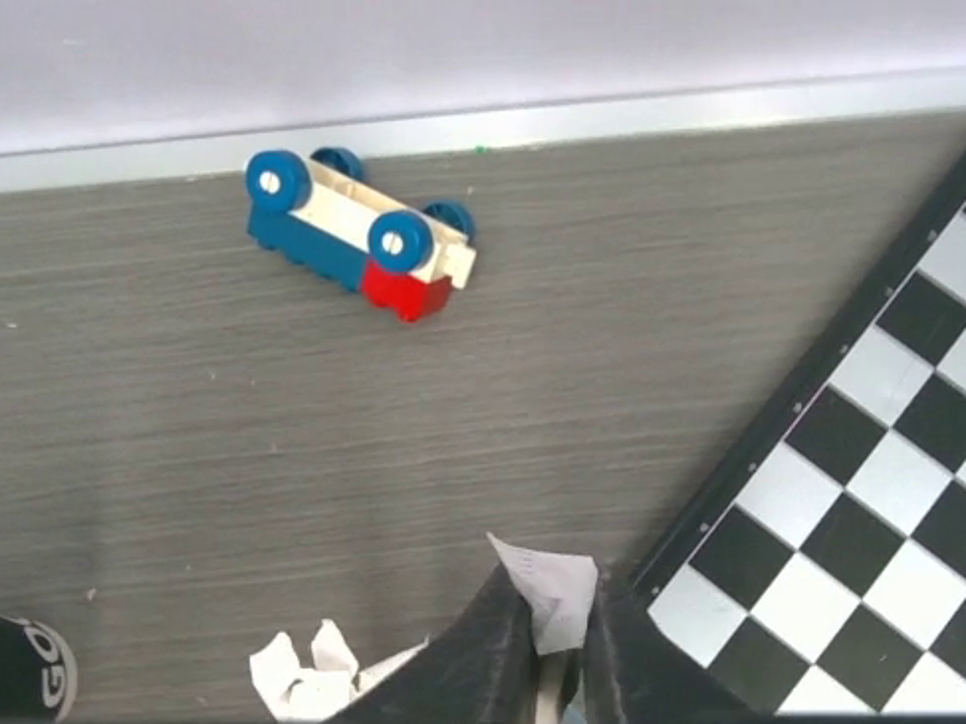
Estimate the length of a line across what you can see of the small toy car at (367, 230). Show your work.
Real size: about 10.9 cm
Edges: (245, 169), (467, 280)
Size in the image = sqrt((467 - 245)^2 + (280 - 169)^2) = 248 px
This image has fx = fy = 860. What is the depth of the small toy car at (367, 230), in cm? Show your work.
Distance from the camera = focal length * real size / size in the image = 860 * 10.9 / 248 = 37.8 cm
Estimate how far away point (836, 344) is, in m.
0.400
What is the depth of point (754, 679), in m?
0.378
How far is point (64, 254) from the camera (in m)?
0.439
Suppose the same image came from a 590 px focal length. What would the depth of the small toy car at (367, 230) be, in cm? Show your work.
Distance from the camera = focal length * real size / size in the image = 590 * 10.9 / 248 = 25.9 cm
